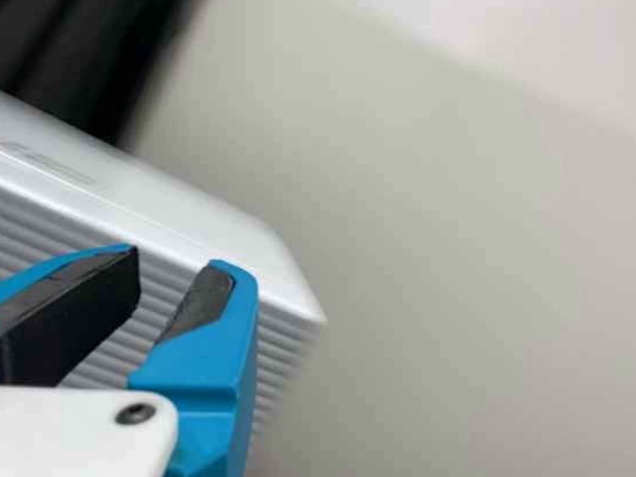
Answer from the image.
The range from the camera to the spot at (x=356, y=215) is 0.883 metres.
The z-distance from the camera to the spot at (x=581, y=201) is 0.820 metres.
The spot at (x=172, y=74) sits 0.954 metres from the camera.
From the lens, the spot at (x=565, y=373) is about 0.813 metres away.
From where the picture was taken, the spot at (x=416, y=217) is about 0.865 metres away.
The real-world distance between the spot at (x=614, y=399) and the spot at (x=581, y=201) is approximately 0.305 metres.
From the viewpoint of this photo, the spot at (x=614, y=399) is 0.799 metres away.
